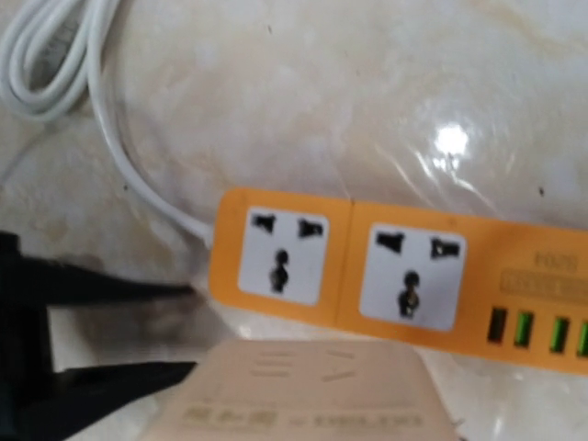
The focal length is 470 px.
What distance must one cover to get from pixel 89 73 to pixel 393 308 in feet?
0.641

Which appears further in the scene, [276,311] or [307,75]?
[307,75]

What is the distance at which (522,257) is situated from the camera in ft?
0.486

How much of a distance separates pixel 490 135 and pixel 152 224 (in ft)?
0.545

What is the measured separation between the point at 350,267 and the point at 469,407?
82 mm

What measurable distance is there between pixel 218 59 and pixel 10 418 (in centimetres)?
18.5

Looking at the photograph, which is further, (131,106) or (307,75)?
(131,106)

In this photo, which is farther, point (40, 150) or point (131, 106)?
point (40, 150)

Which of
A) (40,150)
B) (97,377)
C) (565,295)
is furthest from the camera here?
(40,150)

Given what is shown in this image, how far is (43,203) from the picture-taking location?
264 millimetres

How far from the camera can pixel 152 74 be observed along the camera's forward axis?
239 mm

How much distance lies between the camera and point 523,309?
5.81 inches

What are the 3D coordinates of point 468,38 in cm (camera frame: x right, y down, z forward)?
(7.6, -7.8, 18.5)

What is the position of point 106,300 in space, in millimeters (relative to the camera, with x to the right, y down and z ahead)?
(-74, 33, 182)

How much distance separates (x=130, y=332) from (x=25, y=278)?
0.279 feet

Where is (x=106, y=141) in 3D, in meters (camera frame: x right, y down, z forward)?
(-0.100, -0.043, 0.244)

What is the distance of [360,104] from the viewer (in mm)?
201

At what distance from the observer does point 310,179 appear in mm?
208

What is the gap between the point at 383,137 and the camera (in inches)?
7.76

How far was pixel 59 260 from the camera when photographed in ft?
0.845

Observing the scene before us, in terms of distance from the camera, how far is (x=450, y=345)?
0.156m

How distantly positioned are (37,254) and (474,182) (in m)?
0.246

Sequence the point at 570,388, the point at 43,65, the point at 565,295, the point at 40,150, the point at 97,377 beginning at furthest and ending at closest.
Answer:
the point at 40,150 → the point at 43,65 → the point at 97,377 → the point at 570,388 → the point at 565,295
